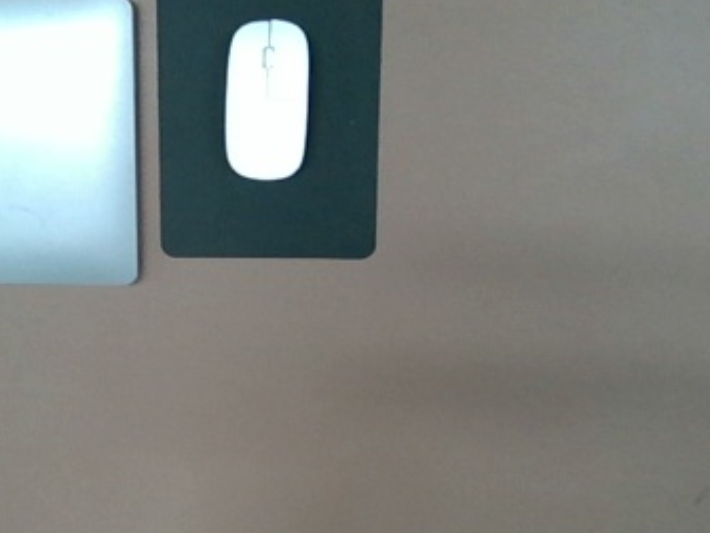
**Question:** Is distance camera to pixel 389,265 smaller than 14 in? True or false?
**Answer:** false

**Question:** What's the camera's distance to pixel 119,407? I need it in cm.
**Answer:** The depth is 63.6 cm.

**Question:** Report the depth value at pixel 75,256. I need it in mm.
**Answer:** Maybe 609 mm.

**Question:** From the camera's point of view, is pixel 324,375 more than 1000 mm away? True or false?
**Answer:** false

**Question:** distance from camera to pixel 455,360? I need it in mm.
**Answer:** I'd say 653 mm.

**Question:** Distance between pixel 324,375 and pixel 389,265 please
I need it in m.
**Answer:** Estimated: 0.100 m.

